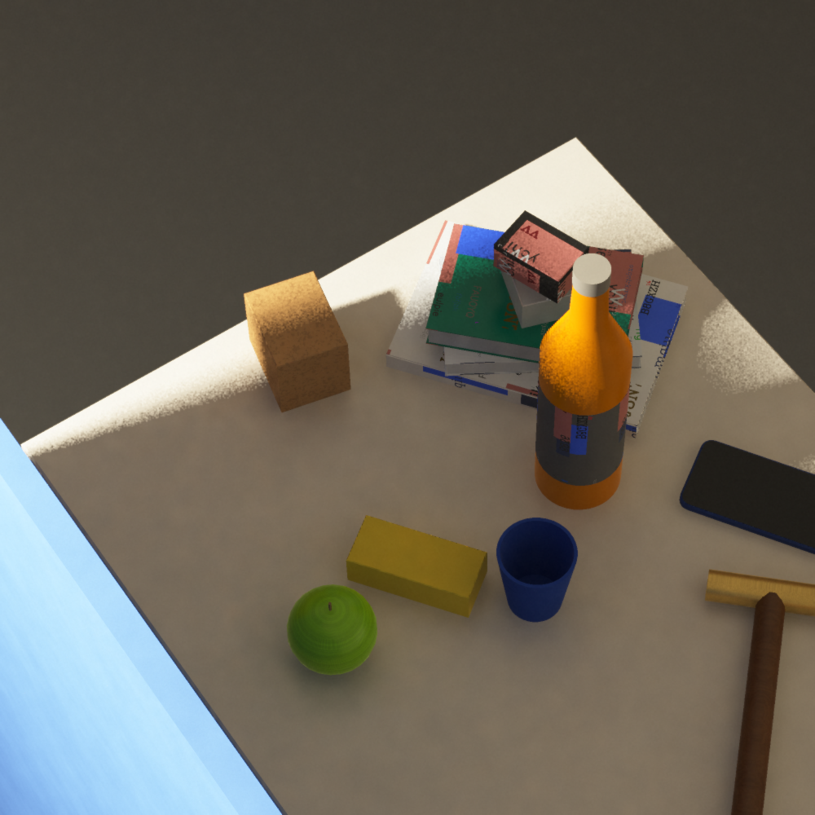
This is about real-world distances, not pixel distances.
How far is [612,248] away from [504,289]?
0.150m

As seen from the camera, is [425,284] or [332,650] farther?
[425,284]

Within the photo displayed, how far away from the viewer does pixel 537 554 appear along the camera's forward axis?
217.2cm

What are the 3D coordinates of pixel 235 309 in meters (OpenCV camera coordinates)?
(-0.212, -0.122, 3.179)

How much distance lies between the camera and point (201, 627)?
2.175 m

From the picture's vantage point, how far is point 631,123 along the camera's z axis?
3.331 m

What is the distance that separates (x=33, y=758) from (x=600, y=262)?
2.112 ft

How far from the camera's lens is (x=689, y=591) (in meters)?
2.186

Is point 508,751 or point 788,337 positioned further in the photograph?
point 788,337

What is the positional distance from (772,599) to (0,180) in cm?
148.5

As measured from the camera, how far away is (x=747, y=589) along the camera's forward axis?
2.157 metres

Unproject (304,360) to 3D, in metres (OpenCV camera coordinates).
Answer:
(-0.090, -0.041, 2.240)

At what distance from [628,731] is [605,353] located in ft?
1.036

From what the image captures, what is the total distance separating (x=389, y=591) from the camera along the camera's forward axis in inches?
86.08

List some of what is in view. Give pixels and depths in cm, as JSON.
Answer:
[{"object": "cup", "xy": [536, 566], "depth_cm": 218.5}, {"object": "bottle", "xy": [583, 394], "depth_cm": 208.2}]

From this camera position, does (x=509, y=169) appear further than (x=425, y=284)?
Yes

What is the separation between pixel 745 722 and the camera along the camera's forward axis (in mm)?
2095

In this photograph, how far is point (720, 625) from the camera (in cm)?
216.7
